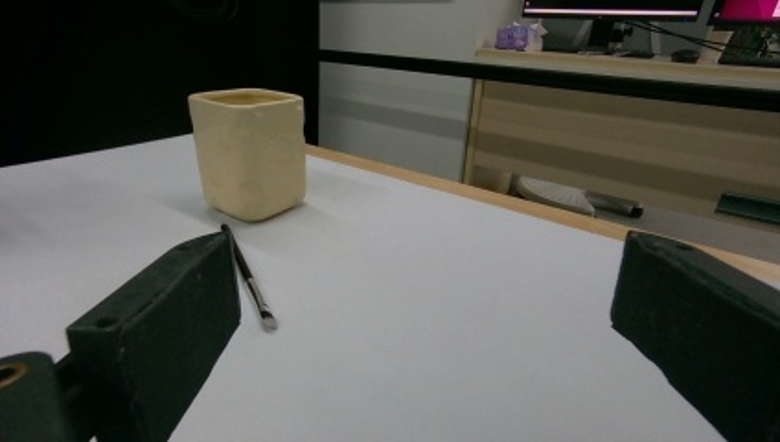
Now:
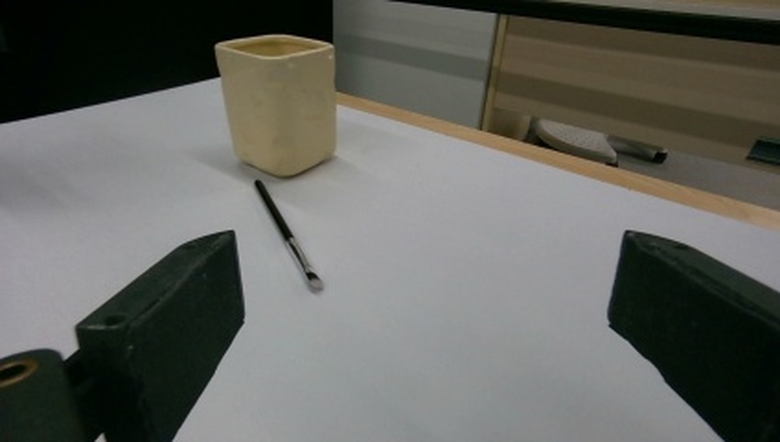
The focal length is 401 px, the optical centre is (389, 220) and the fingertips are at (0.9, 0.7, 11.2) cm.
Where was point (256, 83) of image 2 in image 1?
[225, 130]
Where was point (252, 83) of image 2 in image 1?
[222, 130]
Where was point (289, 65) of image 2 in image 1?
[257, 113]
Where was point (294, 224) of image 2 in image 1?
[255, 266]
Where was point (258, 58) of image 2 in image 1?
[228, 106]
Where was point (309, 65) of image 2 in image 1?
[277, 114]
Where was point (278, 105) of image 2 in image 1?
[245, 151]
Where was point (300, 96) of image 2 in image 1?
[268, 143]
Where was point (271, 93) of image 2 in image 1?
[239, 139]
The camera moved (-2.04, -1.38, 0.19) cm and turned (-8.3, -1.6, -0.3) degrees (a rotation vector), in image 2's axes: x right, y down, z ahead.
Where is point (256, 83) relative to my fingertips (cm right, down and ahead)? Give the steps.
In image 1: (225, 130)
Lens distortion: small
Corrected for the turn = (225, 130) rotated by (8.3, 1.6, 0.3) degrees = (232, 67)
Shift in x = 232 - 256 = -24 px
Pixels from centre = 232 - 389 = -157 px
Depth = (focal length * move right - pixels from centre * move ahead) / shift = (401 * (-2.04) - (-157) * 0.19) / (-24) = (-818.04 - (-29.83)) / (-24) = -788.21 / (-24) = 32.8 cm
Right of the camera = (x - centre x) * depth / focal length = (256 - 389) * 32.8 / 401 = -10.9 cm
Down from the camera = (y - centre y) * depth / focal length = (83 - 220) * 32.8 / 401 = -11.2 cm
From the fingertips = (right, down, depth) - fingertips = (-10.9, -11.2, 32.8) - (0.9, 0.7, 11.2) = (-11.8, -11.9, 21.6) cm
If I closed now, would that point be between the fingertips? no
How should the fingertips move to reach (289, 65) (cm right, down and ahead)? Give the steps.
In image 1: (257, 113)
Lens distortion: small
Corrected for the turn = (257, 113) rotated by (8.3, 1.6, 0.3) degrees = (264, 48)
Shift in x = 264 - 289 = -25 px
Pixels from centre = 264 - 389 = -125 px
Depth = (focal length * move right - pixels from centre * move ahead) / shift = (401 * (-2.04) - (-125) * 0.19) / (-25) = (-818.04 - (-23.75)) / (-25) = -794.29 / (-25) = 31.8 cm
Right of the camera = (x - centre x) * depth / focal length = (289 - 389) * 31.8 / 401 = -7.9 cm
Down from the camera = (y - centre y) * depth / focal length = (65 - 220) * 31.8 / 401 = -12.3 cm
From the fingertips = (right, down, depth) - fingertips = (-7.9, -12.3, 31.8) - (0.9, 0.7, 11.2) = (-8.8, -13.0, 20.6) cm
If I closed now, would that point be between the fingertips? no
